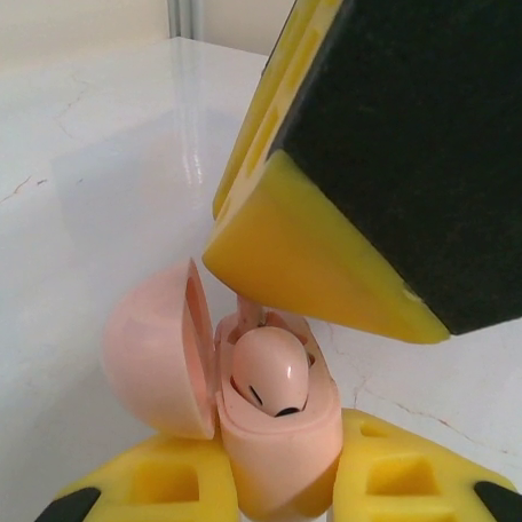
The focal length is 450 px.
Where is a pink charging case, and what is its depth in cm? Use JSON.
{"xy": [166, 361], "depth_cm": 6.3}
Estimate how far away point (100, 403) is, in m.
0.17
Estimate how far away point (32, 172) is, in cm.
31.1
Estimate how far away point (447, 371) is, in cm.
19.7
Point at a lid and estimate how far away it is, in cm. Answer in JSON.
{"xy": [158, 335], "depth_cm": 6.5}
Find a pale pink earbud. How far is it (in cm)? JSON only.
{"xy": [270, 370], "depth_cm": 6.9}
